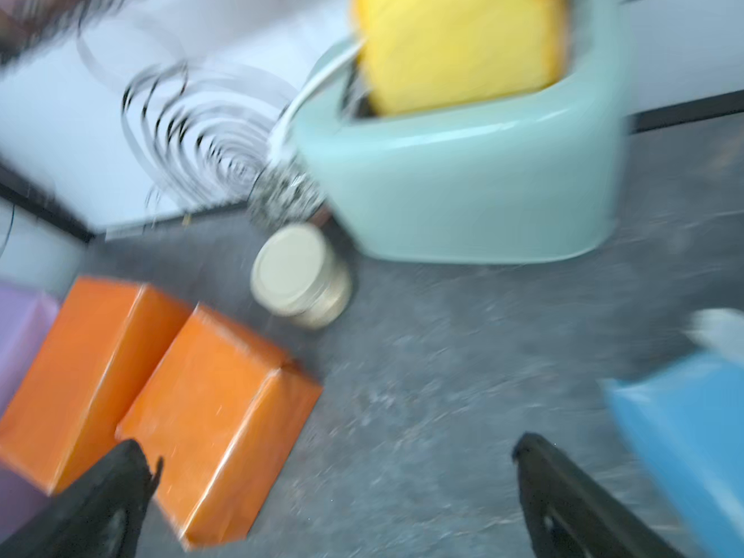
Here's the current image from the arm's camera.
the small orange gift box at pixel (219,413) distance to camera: 31.1 centimetres
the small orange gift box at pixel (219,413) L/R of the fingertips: left
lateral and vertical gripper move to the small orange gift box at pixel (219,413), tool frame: left 9.3 centimetres, down 17.0 centimetres
